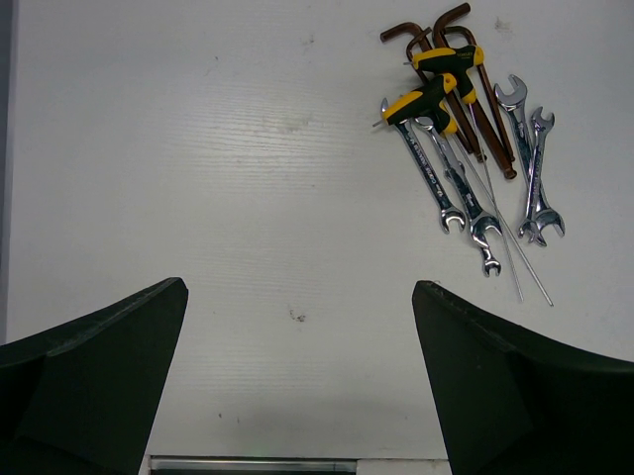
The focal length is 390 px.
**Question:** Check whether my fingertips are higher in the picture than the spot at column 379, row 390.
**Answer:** Yes.

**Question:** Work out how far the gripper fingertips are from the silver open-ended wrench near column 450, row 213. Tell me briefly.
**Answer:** Roughly 0.271 metres.

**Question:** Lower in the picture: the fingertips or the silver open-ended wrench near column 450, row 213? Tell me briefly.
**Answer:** The fingertips are lower in the picture.

